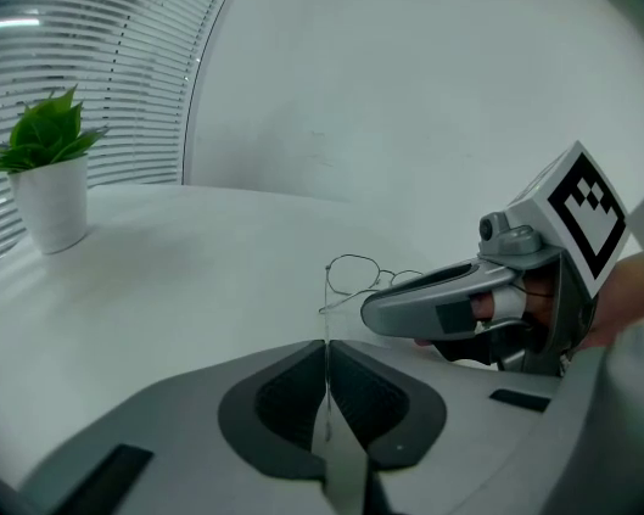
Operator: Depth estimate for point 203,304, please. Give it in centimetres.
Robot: 14.3 cm.
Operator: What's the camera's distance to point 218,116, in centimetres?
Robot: 50.0 cm.
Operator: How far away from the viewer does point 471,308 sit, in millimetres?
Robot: 78 mm.
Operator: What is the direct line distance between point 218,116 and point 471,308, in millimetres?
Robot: 806 mm.
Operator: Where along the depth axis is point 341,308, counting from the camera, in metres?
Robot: 0.186 m.
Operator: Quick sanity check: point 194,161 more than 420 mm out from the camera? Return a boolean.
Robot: True
